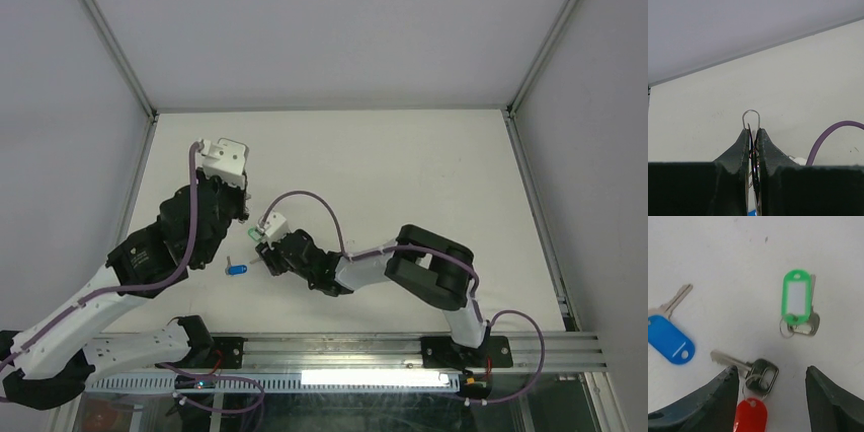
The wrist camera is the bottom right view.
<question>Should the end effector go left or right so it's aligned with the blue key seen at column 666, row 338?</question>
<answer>left</answer>
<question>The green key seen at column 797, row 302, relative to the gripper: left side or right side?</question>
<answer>right</answer>
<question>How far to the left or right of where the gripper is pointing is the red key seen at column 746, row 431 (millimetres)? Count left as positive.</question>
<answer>+17</answer>
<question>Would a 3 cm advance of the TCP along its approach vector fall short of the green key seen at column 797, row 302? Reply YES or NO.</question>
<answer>YES.</answer>
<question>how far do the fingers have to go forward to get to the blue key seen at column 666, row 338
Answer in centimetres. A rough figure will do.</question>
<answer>4</answer>
